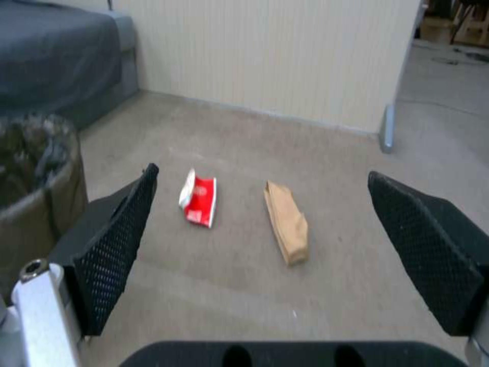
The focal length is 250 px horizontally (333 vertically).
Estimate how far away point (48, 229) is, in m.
0.32
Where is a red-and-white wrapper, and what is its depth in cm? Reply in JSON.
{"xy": [197, 195], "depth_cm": 72.7}
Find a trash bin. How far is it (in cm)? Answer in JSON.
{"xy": [43, 189], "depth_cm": 30.7}
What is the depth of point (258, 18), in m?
1.08
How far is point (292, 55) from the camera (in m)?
1.11
